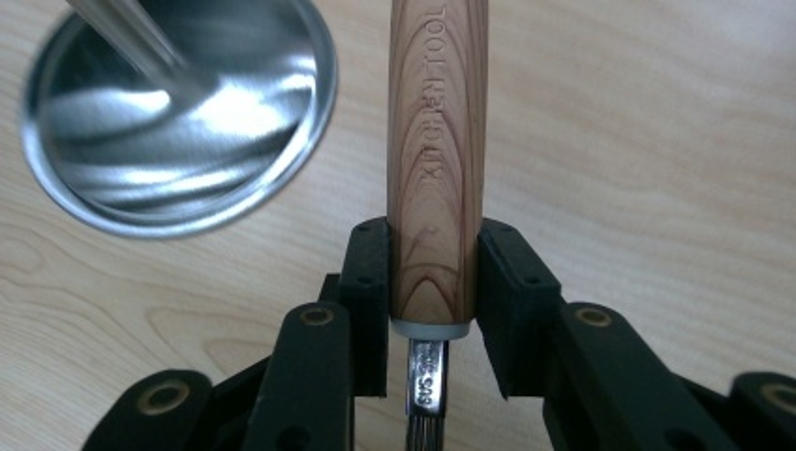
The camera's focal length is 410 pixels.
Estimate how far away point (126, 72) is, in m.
0.18
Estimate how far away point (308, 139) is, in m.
0.18
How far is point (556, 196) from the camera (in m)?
0.17
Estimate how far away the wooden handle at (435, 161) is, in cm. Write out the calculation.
Actual span ≈ 2.2 cm
Endpoints: (389, 160), (483, 163)
Span in pixels = √((483 - 389)² + (163 - 160)²) = 94 px
Depth = focal length × actual span / span in pixels = 410 × 2.2 / 94 = 9.6 cm
